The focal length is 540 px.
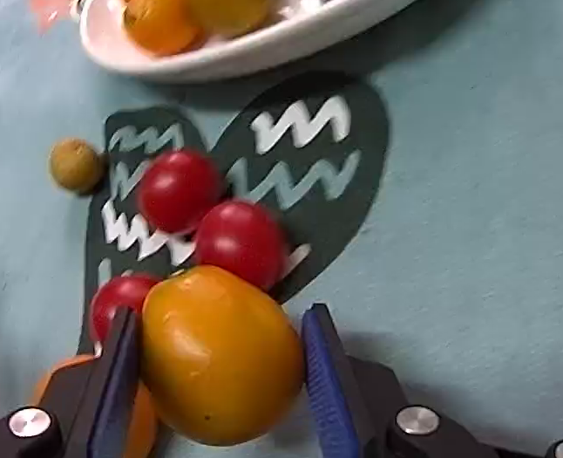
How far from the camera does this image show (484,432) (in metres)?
0.114

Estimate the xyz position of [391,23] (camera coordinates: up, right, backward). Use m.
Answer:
(0.081, 0.046, -0.201)

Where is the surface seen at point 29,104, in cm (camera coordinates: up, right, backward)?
(8.2, -16.7, -32.1)

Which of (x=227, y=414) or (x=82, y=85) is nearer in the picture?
(x=227, y=414)

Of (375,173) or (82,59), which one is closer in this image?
(375,173)

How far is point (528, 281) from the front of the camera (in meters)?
0.127

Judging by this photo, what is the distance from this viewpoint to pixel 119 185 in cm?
22.6

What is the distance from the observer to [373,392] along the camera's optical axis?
0.095 meters

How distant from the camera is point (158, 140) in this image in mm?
233

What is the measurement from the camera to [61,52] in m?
0.340

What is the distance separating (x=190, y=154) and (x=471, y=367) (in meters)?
0.118

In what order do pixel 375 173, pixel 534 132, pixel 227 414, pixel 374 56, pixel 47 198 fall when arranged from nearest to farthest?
pixel 227 414 → pixel 534 132 → pixel 375 173 → pixel 374 56 → pixel 47 198

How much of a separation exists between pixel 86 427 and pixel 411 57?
6.50 inches

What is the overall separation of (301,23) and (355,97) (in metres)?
0.036

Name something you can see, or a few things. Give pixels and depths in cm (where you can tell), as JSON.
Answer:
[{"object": "yellow-orange tomato", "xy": [223, 374], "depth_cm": 10.5}, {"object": "small yellow fruit", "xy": [77, 164], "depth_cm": 23.0}, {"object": "orange", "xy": [138, 436]}]

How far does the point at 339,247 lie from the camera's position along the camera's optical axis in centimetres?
16.4

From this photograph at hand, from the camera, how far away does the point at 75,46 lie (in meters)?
0.332

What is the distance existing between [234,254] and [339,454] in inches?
3.23
